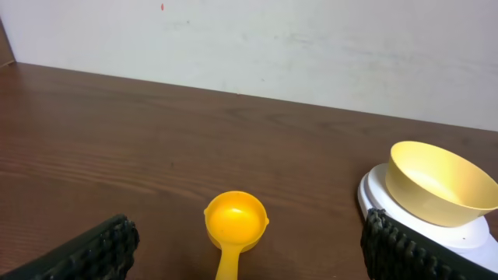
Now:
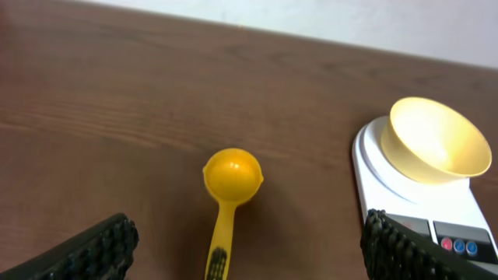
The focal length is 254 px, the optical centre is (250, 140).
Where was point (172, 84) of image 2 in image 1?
[174, 138]
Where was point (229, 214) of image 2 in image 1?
[233, 258]
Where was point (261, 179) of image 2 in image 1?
[267, 221]
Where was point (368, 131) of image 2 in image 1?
[371, 177]
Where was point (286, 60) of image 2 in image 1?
[283, 120]
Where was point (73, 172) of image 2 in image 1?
[61, 217]
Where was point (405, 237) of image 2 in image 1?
on the gripper
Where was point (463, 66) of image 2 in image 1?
[447, 126]
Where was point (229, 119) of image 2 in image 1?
[229, 168]
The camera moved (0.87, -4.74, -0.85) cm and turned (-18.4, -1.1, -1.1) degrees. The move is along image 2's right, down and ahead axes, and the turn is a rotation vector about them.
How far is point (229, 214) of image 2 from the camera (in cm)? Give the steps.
Match in image 1: (233, 258)
Lens distortion: small
Corrected for the turn = (233, 258) rotated by (18.4, 1.1, 1.1) degrees = (238, 169)
Disparity in y = 169 - 214 = -45 px
Pixels from centre = 169 - 140 = 29 px
Depth = (focal length × move down - pixels from centre × move ahead) / disparity = (254 × (-4.74) - 29 × (-0.85)) / (-45) = (-1203.96 - (-24.65)) / (-45) = -1179.31 / (-45) = 26.2 cm
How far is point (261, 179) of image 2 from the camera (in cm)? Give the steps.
Match in image 1: (267, 221)
Lens distortion: small
Corrected for the turn = (267, 221) rotated by (18.4, 1.1, 1.1) degrees = (270, 137)
Disparity in y = 137 - 179 = -42 px
Pixels from centre = 137 - 140 = -3 px
Depth = (focal length × move down - pixels from centre × move ahead) / disparity = (254 × (-4.74) - (-3) × (-0.85)) / (-42) = (-1203.96 - 2.55) / (-42) = -1206.51 / (-42) = 28.7 cm
